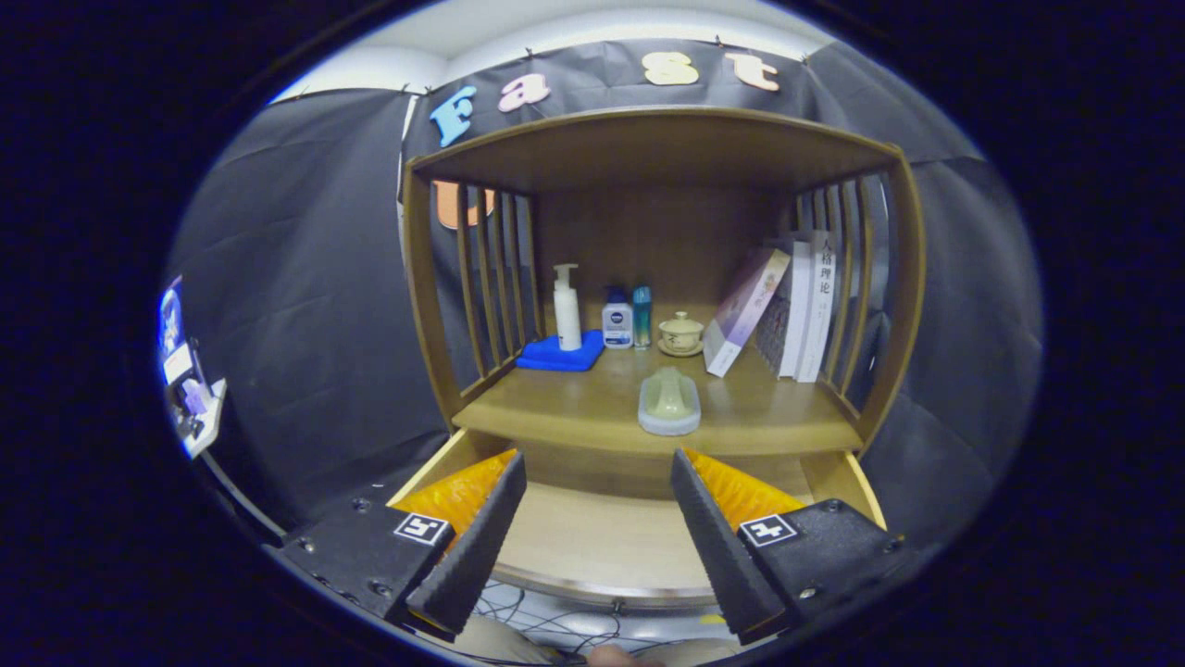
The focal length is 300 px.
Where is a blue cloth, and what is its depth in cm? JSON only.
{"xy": [544, 358], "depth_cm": 51.8}
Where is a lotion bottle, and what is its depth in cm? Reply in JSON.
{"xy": [566, 295], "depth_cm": 53.9}
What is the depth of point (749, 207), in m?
0.47
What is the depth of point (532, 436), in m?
0.32
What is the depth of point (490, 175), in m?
0.35
